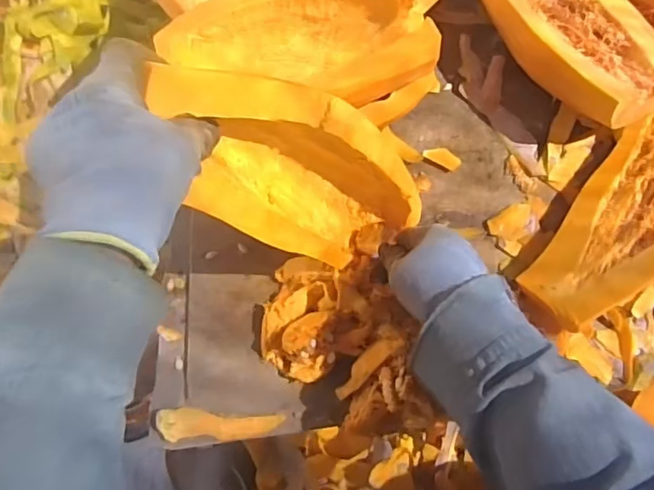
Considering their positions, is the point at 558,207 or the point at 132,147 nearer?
the point at 132,147

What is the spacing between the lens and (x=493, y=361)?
1.222ft

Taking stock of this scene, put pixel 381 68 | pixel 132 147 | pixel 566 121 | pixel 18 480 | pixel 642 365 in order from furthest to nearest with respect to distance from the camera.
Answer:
pixel 566 121, pixel 642 365, pixel 381 68, pixel 132 147, pixel 18 480

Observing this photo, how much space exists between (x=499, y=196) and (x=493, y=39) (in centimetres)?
19.2

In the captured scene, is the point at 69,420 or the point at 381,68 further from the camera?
the point at 381,68

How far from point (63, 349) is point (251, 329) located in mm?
258

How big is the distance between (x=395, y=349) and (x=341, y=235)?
0.385 ft

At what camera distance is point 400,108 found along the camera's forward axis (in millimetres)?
541

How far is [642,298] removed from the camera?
54.1 centimetres

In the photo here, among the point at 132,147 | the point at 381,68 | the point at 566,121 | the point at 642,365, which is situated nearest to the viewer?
the point at 132,147

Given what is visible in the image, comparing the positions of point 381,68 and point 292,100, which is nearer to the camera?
point 292,100

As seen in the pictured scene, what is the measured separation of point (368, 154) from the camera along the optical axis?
45.6cm

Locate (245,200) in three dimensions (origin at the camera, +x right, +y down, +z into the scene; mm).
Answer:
(-57, -32, 406)

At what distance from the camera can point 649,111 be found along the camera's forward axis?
1.786 ft

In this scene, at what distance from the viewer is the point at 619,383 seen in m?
0.52

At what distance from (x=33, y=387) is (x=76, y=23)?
0.68 m

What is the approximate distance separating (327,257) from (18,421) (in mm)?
271

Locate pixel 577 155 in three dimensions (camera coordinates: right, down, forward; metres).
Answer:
(0.270, -0.097, 0.588)

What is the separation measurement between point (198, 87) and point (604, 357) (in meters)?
0.43

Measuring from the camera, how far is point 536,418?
0.34 meters

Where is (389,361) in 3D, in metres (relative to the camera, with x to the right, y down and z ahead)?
(0.054, 0.099, 0.479)

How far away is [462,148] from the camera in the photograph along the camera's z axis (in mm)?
587

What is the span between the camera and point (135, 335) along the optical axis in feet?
1.03
